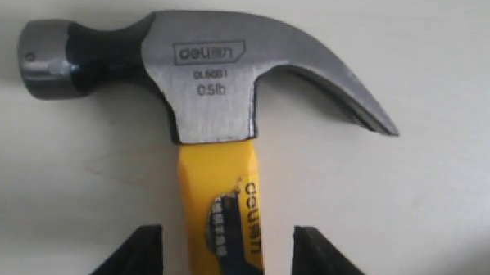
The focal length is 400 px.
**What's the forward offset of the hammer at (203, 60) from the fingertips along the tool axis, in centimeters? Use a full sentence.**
To be level with the hammer at (203, 60), the gripper must still advance 1.4 cm.

